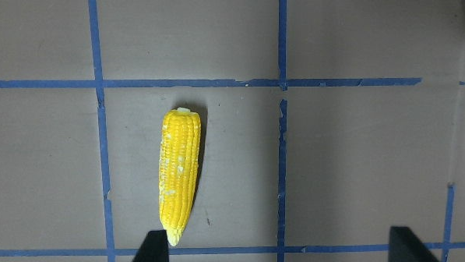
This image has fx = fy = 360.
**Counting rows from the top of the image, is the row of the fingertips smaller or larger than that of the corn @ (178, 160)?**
larger

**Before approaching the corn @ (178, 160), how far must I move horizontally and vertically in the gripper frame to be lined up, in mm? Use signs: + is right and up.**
-98, -38

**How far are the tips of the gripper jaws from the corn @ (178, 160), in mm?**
293

